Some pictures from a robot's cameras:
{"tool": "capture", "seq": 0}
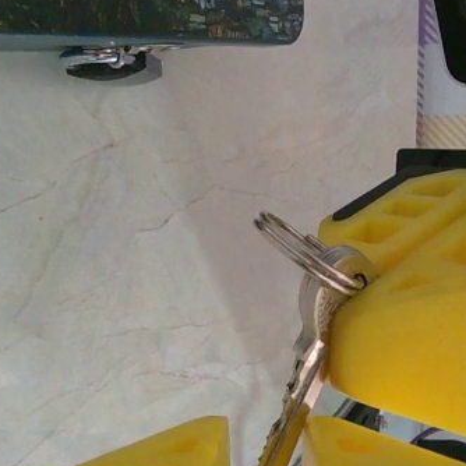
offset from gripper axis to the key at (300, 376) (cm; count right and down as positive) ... [0.6, -1.2]
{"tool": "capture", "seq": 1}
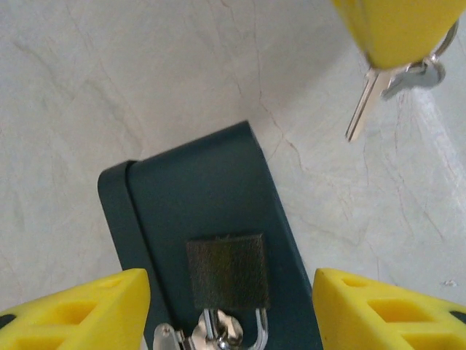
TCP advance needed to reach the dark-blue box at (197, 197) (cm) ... 4.2
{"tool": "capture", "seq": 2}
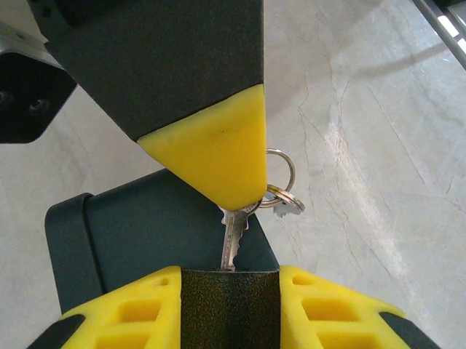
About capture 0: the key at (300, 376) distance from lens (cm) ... 9.0
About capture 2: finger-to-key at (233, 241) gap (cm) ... 1.4
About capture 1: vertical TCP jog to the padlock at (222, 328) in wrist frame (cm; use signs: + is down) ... 4.2
